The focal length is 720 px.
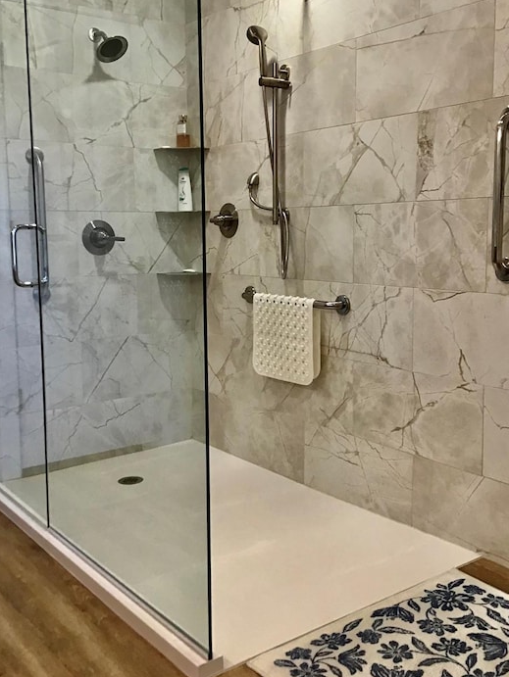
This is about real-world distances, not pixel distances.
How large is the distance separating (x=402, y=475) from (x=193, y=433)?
1073 mm

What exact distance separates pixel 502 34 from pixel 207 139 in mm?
1612

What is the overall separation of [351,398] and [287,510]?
50 cm

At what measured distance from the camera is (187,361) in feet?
6.11

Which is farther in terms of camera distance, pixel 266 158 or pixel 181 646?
pixel 266 158

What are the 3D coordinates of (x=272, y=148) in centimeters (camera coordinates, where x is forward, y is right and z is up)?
(296, 7, 79)

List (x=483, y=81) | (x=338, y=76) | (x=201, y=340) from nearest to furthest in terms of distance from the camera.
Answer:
(x=201, y=340) < (x=483, y=81) < (x=338, y=76)

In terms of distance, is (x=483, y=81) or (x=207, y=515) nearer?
(x=207, y=515)

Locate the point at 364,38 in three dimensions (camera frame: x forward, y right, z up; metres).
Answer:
(2.59, 0.40, 1.09)

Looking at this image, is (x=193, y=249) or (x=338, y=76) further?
(x=338, y=76)

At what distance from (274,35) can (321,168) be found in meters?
0.65

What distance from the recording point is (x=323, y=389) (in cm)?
292

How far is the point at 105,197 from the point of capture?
2.14 m

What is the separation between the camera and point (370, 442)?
2733mm

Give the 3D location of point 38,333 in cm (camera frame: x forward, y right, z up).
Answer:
(268, -80, 2)

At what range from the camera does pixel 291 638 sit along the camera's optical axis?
1905 mm

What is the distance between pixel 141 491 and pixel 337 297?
1146 millimetres

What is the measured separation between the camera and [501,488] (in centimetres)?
228

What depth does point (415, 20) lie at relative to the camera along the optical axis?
2397 millimetres

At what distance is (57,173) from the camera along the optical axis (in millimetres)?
2418

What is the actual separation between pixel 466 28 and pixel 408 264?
0.77 metres

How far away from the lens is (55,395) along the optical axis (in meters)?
2.62

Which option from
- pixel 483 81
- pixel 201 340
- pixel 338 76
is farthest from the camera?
pixel 338 76
